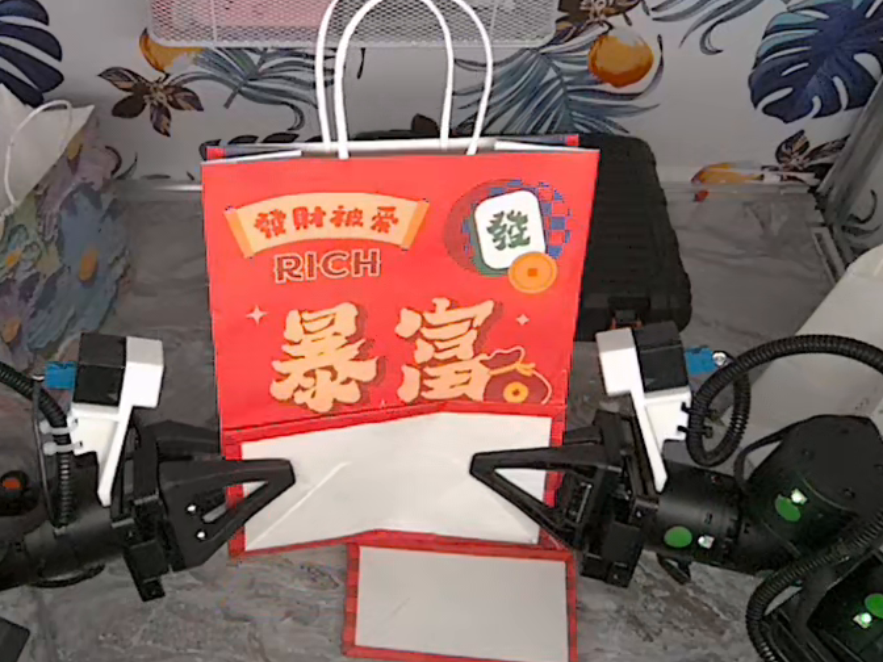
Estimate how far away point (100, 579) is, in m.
0.923
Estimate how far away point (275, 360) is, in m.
0.565
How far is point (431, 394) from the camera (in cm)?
59.1
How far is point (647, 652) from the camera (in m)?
0.882
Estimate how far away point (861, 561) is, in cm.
51.3
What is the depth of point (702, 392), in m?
0.567
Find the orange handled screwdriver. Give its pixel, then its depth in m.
(44, 610), 0.906 m
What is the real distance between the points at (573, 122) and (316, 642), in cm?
69.4
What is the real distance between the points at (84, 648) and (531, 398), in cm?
51.3
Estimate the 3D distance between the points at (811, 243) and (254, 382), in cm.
91.8
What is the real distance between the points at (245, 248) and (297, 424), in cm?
11.4
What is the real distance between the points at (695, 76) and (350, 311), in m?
0.770
